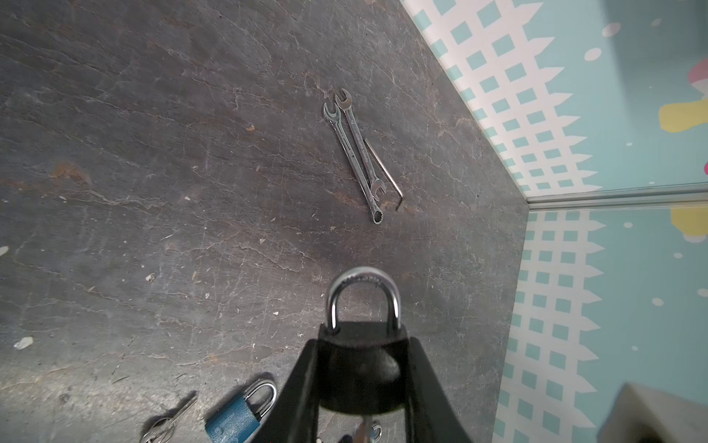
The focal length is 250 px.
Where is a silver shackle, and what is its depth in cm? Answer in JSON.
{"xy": [365, 274], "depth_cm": 9.3}
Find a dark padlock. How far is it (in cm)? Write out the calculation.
Location: (362, 354)
Opposite edges: (318, 339), (407, 342)
Size in the image = sqrt((407 - 318)^2 + (342 - 339)^2) = 89 px
Physical size ≈ 3.2 cm
Distance = focal length * physical size / size in the image = 250 * 3.2 / 89 = 9.0 cm
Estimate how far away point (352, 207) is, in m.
0.340
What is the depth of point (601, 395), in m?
0.502
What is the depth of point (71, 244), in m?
0.183
